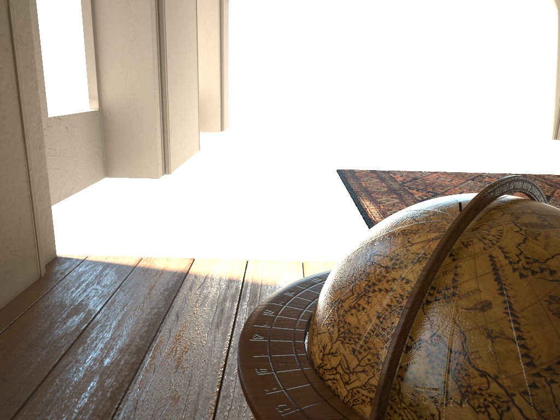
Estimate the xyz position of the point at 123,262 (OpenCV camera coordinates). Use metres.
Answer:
(-1.46, 0.40, 4.51)

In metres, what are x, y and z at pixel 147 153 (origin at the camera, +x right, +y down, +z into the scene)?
(-2.24, -1.11, 8.20)

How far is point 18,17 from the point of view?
3.86 metres

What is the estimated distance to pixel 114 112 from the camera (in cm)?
802

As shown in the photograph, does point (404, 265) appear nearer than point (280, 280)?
Yes

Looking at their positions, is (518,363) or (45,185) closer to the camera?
(518,363)

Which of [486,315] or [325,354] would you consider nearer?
[486,315]

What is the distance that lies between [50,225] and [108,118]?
403 centimetres

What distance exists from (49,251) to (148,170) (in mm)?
3970

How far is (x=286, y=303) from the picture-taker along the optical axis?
151 cm

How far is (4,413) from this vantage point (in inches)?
96.5

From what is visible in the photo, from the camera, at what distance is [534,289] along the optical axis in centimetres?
93

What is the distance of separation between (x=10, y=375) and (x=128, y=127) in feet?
19.4

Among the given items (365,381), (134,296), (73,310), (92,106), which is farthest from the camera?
(92,106)

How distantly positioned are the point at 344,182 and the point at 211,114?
28.3 feet

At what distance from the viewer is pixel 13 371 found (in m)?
2.80

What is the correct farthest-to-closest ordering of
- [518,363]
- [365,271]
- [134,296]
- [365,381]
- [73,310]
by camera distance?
[134,296]
[73,310]
[365,271]
[365,381]
[518,363]

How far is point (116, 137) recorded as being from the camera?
8.12 metres

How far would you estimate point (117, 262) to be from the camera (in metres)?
4.51

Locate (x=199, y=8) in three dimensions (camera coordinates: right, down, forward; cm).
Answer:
(-247, -647, 1486)

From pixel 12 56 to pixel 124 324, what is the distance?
217 cm

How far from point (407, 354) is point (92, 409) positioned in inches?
82.2

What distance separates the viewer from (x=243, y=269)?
4.40 meters
